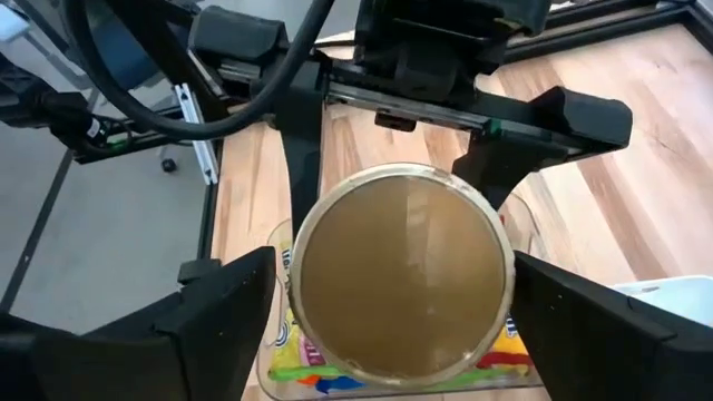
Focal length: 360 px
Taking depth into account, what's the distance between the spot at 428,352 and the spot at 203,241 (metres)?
~0.480 metres.
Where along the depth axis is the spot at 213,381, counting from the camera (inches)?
~2.8 inches.
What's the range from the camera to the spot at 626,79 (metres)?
~0.502 metres.
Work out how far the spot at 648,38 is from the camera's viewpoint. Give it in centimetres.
~52.9 centimetres.
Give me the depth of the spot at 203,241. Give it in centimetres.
~51.3 centimetres.
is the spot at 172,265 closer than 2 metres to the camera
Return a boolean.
True
